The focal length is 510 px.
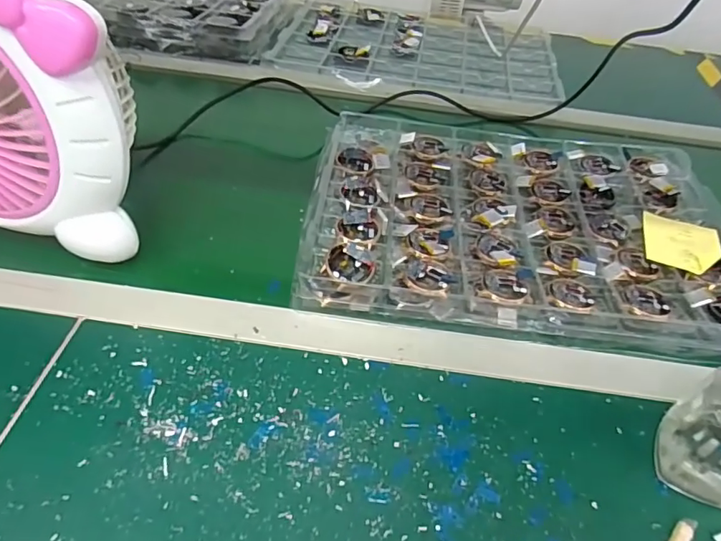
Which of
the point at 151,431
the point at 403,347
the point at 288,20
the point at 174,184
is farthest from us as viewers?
the point at 288,20

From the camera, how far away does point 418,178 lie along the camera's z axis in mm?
578

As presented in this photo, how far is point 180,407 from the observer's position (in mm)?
386

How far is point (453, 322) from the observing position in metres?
0.458

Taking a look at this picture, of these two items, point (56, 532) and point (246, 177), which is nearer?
point (56, 532)

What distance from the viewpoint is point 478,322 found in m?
0.455

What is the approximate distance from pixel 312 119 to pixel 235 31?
20.4 cm

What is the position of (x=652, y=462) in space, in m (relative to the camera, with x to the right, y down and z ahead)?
(0.218, 0.143, 0.375)

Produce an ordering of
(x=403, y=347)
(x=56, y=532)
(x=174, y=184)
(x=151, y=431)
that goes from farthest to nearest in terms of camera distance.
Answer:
1. (x=174, y=184)
2. (x=403, y=347)
3. (x=151, y=431)
4. (x=56, y=532)

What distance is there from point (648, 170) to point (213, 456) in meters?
0.567

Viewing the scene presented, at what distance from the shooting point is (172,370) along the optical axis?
1.340ft

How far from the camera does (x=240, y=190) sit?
66.8 cm

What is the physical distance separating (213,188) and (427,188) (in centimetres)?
27.3

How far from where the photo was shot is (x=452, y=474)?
362 millimetres

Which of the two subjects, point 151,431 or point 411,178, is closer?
point 151,431

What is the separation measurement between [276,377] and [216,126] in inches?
14.73

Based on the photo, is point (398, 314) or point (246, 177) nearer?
point (398, 314)

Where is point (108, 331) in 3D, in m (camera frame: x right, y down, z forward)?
(-0.206, 0.050, 0.432)

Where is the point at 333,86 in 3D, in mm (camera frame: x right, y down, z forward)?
(-37, -261, 729)

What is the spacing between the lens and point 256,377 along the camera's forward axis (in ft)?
1.337

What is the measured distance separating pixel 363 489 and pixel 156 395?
169 mm

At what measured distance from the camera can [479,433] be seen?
0.385 metres

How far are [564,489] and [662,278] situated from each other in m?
0.245
